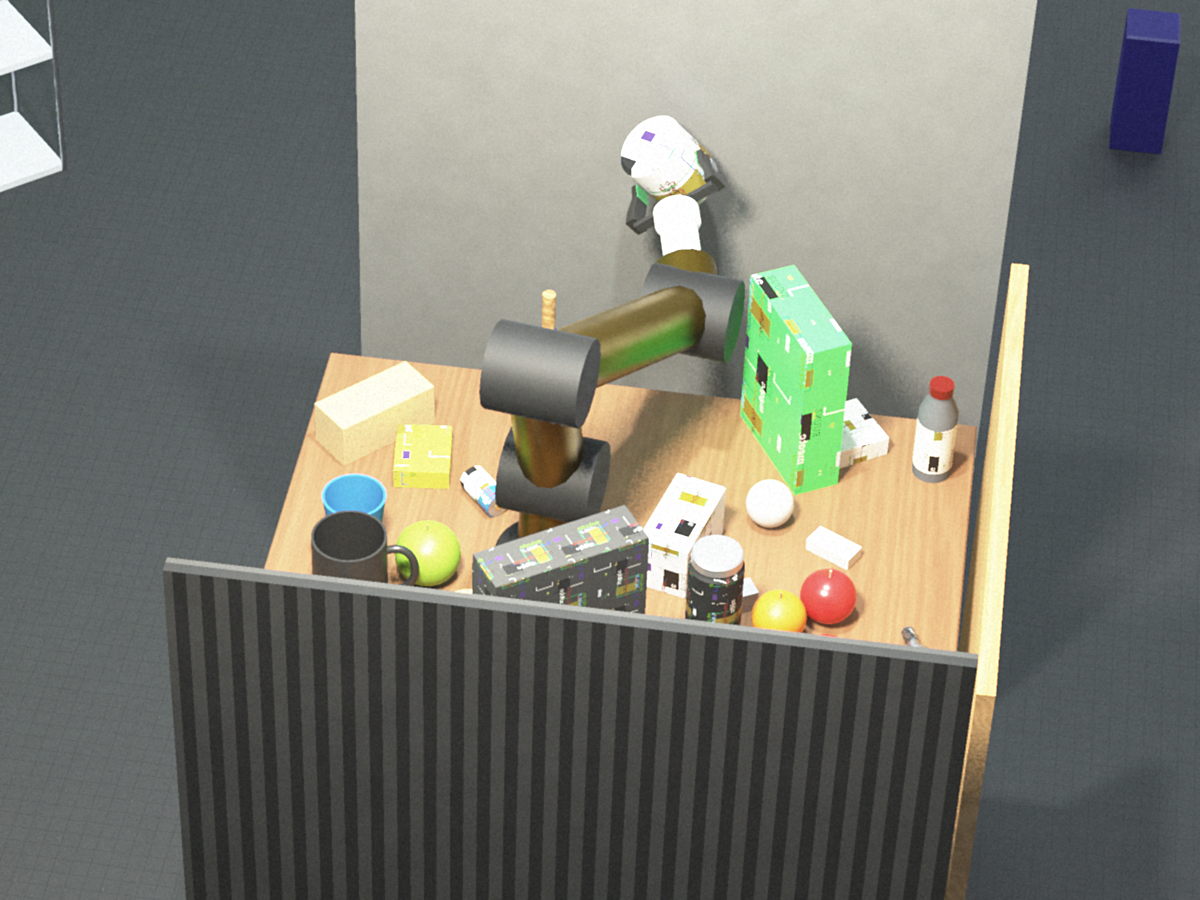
[INFO] distance camera to the spot at column 787, row 605 (cm): 404
[INFO] the box located at column 795, row 379 distance to camera (cm): 417
[INFO] distance the cylinder located at column 548, row 309 to the box located at column 795, row 379 (cm): 32
[INFO] sensor-to-battery located at column 481, row 489 distance (cm): 421
[INFO] the cylinder located at column 548, row 309 depth (from camera) (cm): 427
[INFO] the bottle located at column 936, row 432 camera depth (cm): 423
[INFO] the spot at column 339, row 451 z-depth (cm): 427
